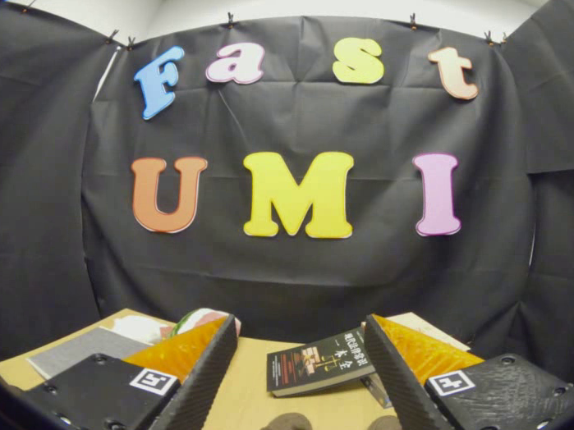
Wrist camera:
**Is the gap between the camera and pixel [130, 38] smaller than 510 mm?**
nope

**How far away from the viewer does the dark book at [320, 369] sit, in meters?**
Around 0.480 m.

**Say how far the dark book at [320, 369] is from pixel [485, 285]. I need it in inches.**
I get 27.8 in.

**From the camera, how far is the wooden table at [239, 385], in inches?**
It's roughly 19.9 in from the lens.

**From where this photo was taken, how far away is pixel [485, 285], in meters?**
0.735 m, roughly.

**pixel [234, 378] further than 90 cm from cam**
nope

